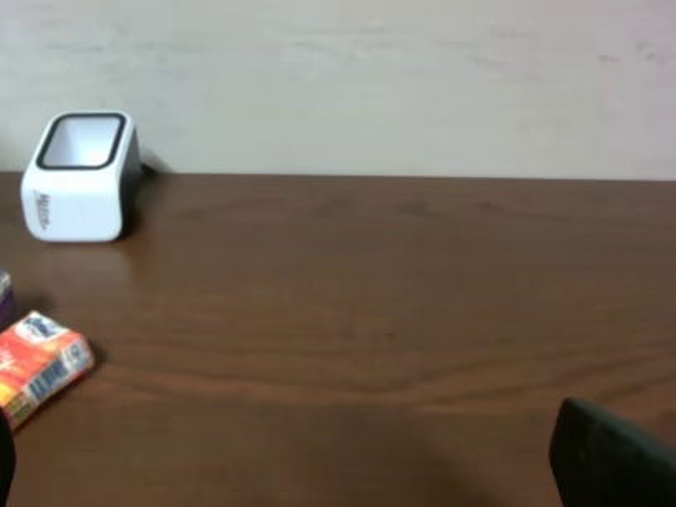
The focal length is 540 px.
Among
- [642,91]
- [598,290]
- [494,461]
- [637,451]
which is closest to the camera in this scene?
[637,451]

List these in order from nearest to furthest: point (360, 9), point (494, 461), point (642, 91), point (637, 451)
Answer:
point (637, 451) < point (494, 461) < point (360, 9) < point (642, 91)

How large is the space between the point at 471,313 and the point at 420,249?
9.3 centimetres

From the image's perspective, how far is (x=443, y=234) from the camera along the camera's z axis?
0.503 m

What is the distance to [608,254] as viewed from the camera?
483mm

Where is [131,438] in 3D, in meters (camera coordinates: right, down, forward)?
(-0.115, 0.104, 0.288)

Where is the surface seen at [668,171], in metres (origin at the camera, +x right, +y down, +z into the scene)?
(0.350, -0.088, 0.617)

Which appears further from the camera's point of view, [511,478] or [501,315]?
[501,315]

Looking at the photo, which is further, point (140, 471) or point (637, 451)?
point (140, 471)

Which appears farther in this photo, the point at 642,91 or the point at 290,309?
the point at 642,91

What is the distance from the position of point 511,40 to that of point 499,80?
3.8 centimetres

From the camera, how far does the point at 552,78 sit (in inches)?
22.09

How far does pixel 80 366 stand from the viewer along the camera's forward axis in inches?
12.46

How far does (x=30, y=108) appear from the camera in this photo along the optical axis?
55.2cm

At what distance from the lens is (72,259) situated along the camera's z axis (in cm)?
44.2

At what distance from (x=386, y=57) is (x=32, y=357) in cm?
42.0

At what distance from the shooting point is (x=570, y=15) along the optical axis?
531 millimetres

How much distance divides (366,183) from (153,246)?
0.794 ft

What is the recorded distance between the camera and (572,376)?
0.352 meters

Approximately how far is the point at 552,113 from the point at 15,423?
21.74 inches

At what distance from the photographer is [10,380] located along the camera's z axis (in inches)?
11.17

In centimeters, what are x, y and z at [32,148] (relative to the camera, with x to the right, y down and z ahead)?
(-34.8, -12.0, 57.5)

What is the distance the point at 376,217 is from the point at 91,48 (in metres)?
0.337
